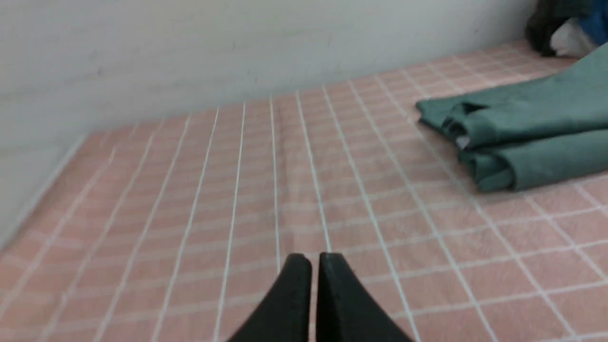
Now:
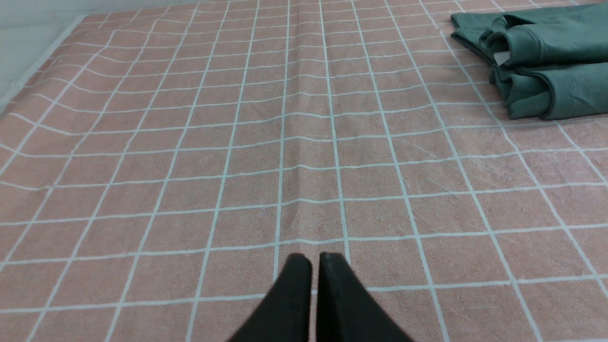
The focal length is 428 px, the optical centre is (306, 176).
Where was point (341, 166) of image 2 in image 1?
hidden
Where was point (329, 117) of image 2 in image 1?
[318, 207]
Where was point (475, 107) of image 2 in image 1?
[448, 184]
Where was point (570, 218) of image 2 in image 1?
[546, 283]
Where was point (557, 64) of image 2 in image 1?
[513, 142]
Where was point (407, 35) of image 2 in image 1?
[379, 125]
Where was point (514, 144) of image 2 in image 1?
[488, 217]
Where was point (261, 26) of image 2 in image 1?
[249, 129]
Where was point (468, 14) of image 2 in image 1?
[430, 101]
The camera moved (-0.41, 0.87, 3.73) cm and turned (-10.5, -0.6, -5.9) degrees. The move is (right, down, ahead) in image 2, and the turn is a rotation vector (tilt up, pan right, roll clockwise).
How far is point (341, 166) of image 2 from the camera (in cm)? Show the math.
Same point in image 1: hidden, so can't triangulate
Depth by eye ≈ 35.2 cm
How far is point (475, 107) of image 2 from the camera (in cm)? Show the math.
Same point in image 1: (448, 184)
Lens distortion: small
With the camera's turn undone = (448, 184) rotated by (10.5, 0.6, 5.9) degrees = (457, 120)
Disparity in x = 457 - 475 = -18 px
Pixels from centre = 457 - 306 = 151 px
Depth = (focal length * move right - pixels from centre * move ahead) / disparity = (428 * (-0.41) - 151 * 3.73) / (-18) = (-175.48 - 563.23) / (-18) = -738.71 / (-18) = 41.0 cm
